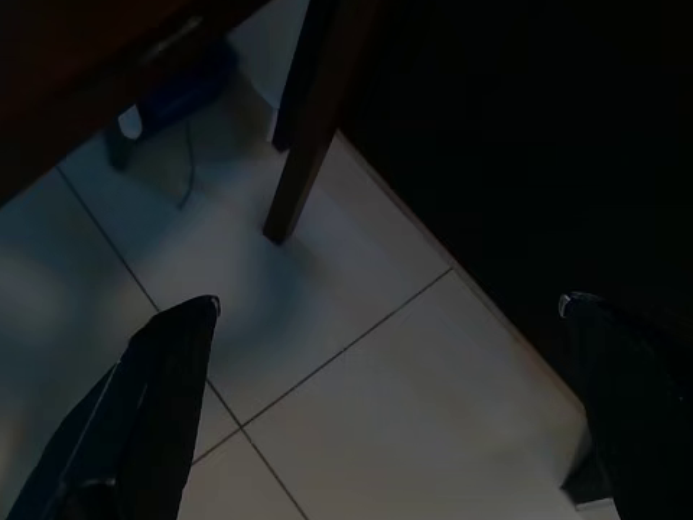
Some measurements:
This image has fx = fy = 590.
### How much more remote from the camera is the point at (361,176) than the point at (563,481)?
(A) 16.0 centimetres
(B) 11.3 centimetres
A

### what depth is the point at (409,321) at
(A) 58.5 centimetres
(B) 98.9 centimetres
B

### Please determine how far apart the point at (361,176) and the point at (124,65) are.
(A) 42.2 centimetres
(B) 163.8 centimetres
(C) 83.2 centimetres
C

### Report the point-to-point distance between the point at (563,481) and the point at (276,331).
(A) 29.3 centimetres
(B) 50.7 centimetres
B

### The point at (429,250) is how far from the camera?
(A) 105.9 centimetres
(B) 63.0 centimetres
A

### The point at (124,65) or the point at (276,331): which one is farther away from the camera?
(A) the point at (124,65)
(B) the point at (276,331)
B

